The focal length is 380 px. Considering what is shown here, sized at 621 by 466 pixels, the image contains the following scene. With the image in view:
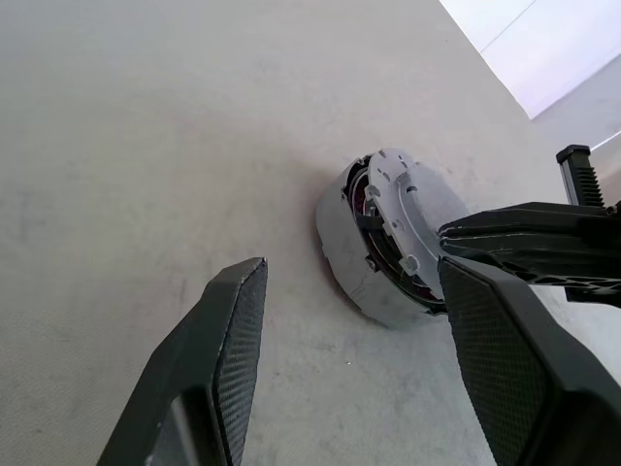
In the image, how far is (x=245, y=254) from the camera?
0.162m

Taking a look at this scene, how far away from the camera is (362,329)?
0.580 ft

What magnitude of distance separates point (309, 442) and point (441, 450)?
70mm

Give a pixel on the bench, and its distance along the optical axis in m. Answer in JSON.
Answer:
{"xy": [146, 146], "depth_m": 0.161}

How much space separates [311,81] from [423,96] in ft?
0.517

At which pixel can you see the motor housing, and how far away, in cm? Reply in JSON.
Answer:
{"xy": [343, 262], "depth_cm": 17.3}

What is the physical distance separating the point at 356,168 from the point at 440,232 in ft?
0.160

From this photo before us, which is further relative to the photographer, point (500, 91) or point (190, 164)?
point (500, 91)

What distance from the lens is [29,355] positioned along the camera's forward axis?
10.4 cm

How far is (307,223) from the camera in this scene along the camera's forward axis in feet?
0.633

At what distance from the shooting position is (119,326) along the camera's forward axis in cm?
12.1

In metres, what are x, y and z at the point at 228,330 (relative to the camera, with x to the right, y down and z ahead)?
(-0.014, 0.018, 0.068)

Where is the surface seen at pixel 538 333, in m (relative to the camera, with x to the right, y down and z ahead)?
(0.039, 0.017, 0.064)

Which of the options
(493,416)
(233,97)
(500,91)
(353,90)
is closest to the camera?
(493,416)

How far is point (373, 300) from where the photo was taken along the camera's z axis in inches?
6.66

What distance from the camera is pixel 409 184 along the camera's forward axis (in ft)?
0.581

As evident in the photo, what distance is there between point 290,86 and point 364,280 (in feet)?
0.476

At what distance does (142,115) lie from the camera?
16.8 centimetres

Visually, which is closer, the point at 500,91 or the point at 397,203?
the point at 397,203
